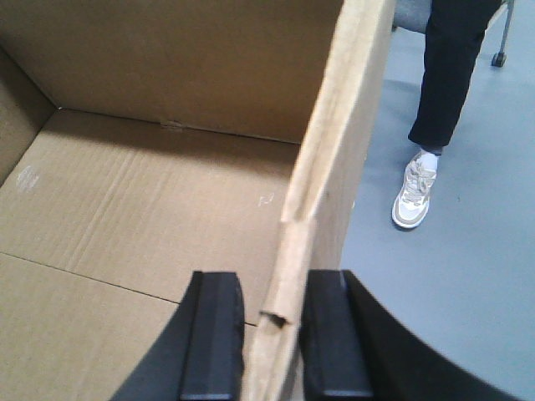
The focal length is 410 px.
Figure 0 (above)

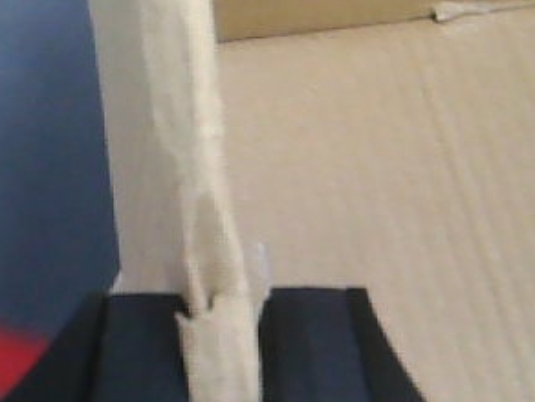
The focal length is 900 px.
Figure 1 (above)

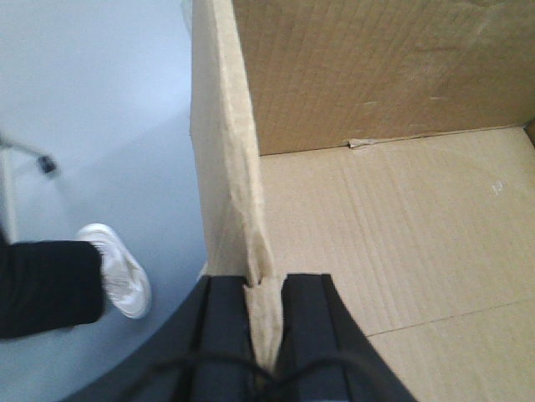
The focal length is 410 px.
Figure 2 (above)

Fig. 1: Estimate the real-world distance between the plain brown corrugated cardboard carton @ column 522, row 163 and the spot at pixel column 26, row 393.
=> 282 millimeters.
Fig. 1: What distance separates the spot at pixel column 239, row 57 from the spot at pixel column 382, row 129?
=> 59 millimeters.
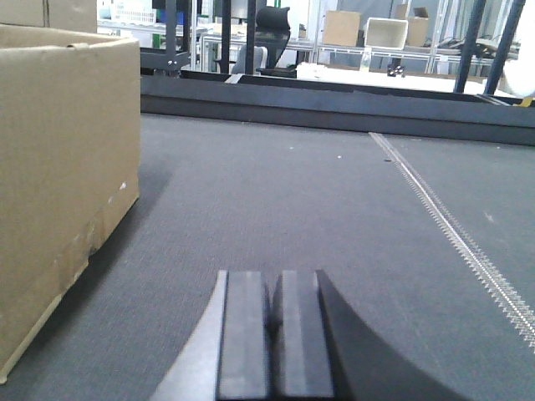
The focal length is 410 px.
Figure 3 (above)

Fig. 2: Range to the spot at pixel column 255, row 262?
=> 100 millimeters.
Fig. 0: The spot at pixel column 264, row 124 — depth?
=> 331 millimeters.
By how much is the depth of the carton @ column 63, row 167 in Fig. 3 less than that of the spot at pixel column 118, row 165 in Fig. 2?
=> 708 millimeters.
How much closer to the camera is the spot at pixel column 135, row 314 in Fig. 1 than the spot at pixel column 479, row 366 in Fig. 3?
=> 204 millimeters.
